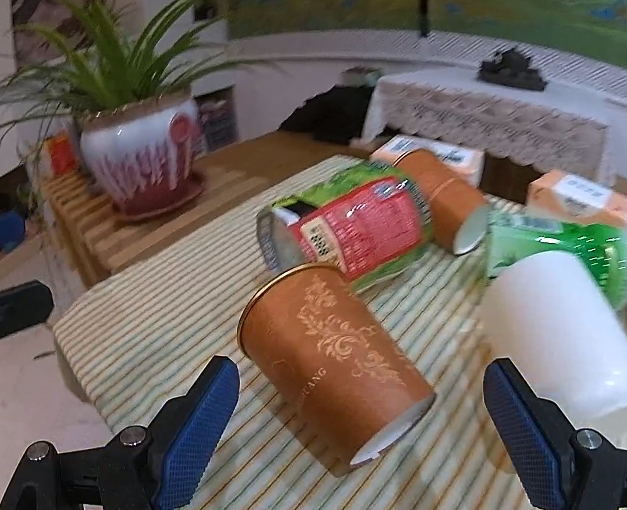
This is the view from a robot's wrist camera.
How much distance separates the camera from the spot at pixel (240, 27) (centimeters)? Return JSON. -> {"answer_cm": 219.4}
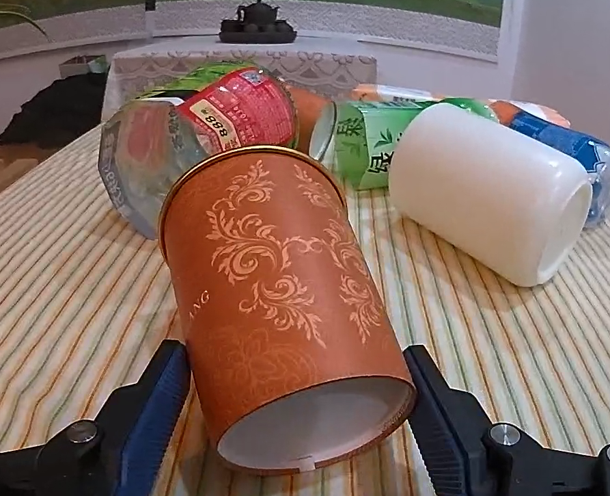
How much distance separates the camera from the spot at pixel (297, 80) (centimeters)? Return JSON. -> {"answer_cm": 100.0}
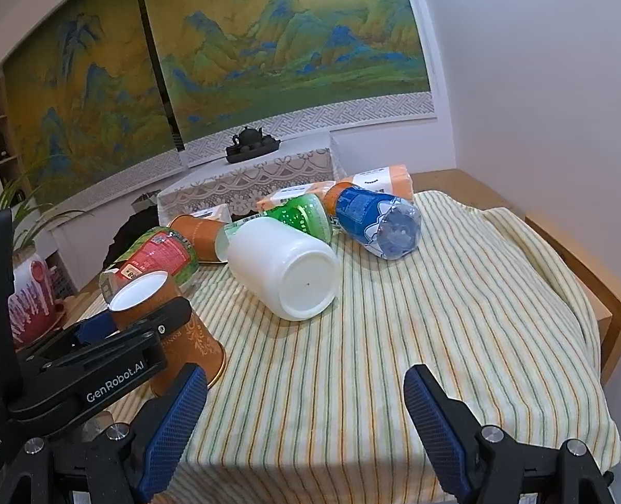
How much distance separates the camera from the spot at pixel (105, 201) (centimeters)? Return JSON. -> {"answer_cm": 190.0}
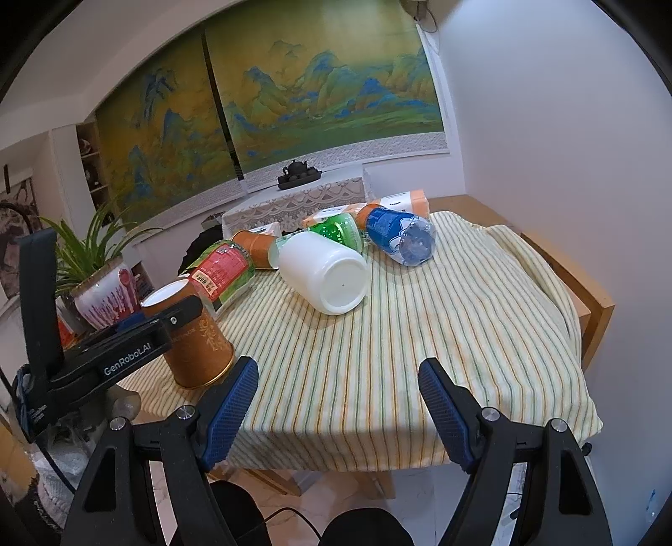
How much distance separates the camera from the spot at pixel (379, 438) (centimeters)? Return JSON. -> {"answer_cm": 16.2}
